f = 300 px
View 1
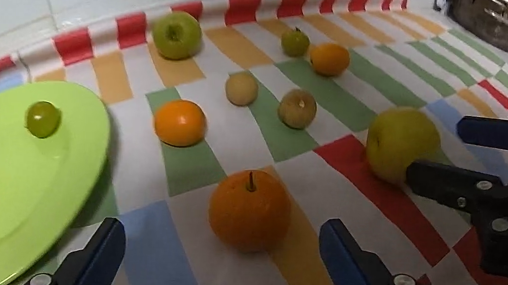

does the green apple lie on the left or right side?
right
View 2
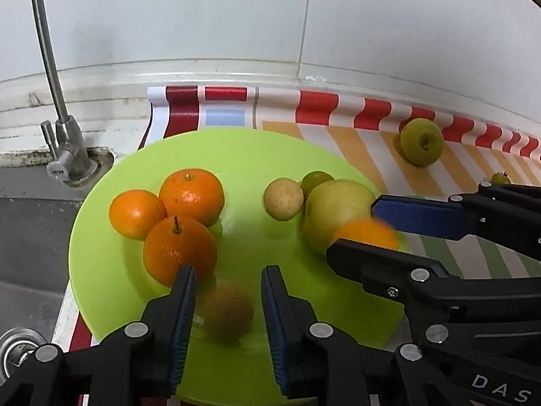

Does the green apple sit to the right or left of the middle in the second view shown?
right
